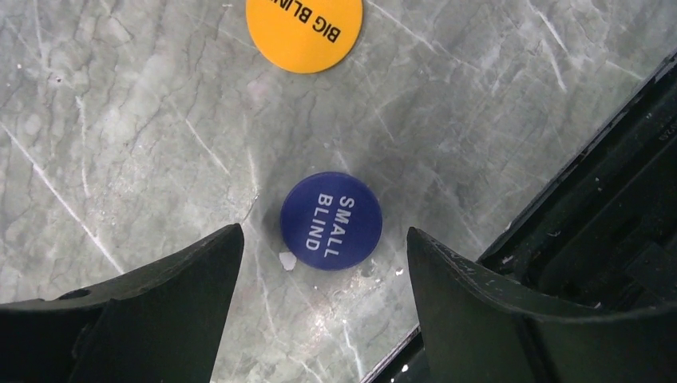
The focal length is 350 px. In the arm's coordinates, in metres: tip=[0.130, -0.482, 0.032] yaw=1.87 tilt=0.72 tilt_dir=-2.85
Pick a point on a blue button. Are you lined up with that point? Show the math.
Blue button: pixel (330, 217)
Spot straight below the gripper: (324, 226)
Offset right in the picture: about 0.002 m
Offset up in the picture: about 0.004 m
Picture right, in the arm's axes = (cos(yaw), sin(yaw)) = (cos(1.87), sin(1.87)) = (-0.295, 0.956)
Picture up, in the arm's axes = (-sin(yaw), cos(yaw)) = (-0.956, -0.295)
Move = offset right * picture right + offset up * picture up = 0.002 * (-0.295, 0.956) + 0.004 * (-0.956, -0.295) = (-0.004, 0.001) m
Goal = tip + move = (0.130, -0.482) + (-0.004, 0.001) = (0.126, -0.481) m
Distance to move = sqrt((-0.004)^2 + 0.001^2) = 0.004 m
Lined up (within 0.02 m)? 0.004 < 0.02, so yes
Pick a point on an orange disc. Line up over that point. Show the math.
Orange disc: pixel (304, 31)
Spot straight below the gripper: (324, 226)
Offset right in the picture: about -0.009 m
Offset up in the picture: about 0.084 m
Picture right, in the arm's axes = (cos(yaw), sin(yaw)) = (cos(1.87), sin(1.87)) = (-0.295, 0.956)
Picture up, in the arm's axes = (-sin(yaw), cos(yaw)) = (-0.956, -0.295)
Move = offset right * picture right + offset up * picture up = -0.009 * (-0.295, 0.956) + 0.084 * (-0.956, -0.295) = (-0.078, -0.033) m
Goal = tip + move = (0.130, -0.482) + (-0.078, -0.033) = (0.052, -0.515) m
Distance to move = sqrt((-0.078)^2 + (-0.033)^2) = 0.085 m
Lined up before the move (within 0.02 m)? 0.085 >= 0.02, so no
